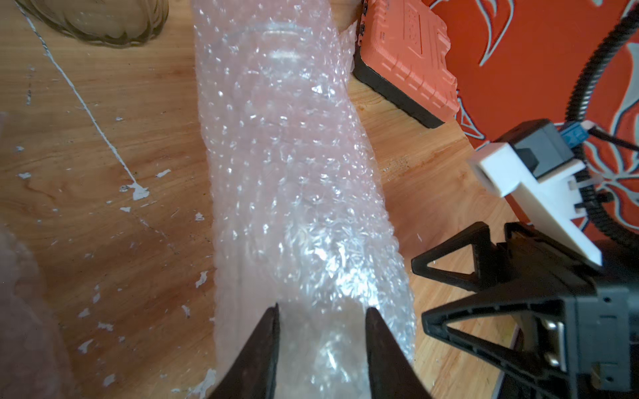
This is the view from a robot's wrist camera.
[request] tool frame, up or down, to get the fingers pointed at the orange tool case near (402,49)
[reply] For pointing at the orange tool case near (402,49), the required vertical shift in gripper coordinates is up.
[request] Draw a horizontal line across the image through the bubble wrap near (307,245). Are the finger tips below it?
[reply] Yes.
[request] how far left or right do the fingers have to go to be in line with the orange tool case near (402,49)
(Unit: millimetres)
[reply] Taken left-right from the claw, the orange tool case near (402,49) is located 116 mm to the right.
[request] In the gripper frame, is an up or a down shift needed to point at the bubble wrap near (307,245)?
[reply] In the gripper's frame, pointing straight at the bubble wrap near (307,245) requires the gripper to move up.
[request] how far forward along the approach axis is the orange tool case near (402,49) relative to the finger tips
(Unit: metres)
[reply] The remaining forward travel before the fingers are even with the orange tool case near (402,49) is 0.316 m.
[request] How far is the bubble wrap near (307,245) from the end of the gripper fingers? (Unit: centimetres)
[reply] Measured from the fingertips, the bubble wrap near (307,245) is 3.0 cm away.
